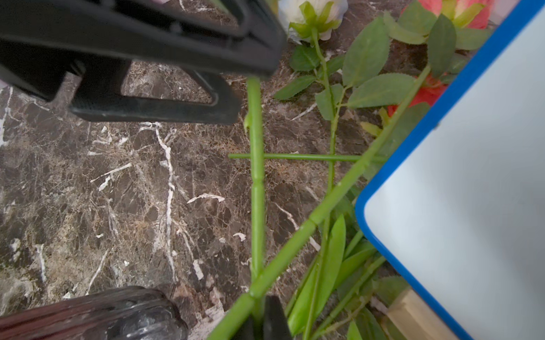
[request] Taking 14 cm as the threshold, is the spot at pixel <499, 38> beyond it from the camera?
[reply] no
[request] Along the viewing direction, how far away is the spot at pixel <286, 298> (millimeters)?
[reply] 205 mm, roughly.
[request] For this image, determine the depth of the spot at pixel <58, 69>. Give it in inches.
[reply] It's about 3.5 in away.
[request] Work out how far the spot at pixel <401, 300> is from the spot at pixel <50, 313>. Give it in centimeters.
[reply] They're about 18.7 cm apart.
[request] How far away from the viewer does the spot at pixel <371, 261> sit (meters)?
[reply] 0.201 m from the camera.
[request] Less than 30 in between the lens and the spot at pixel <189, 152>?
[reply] yes
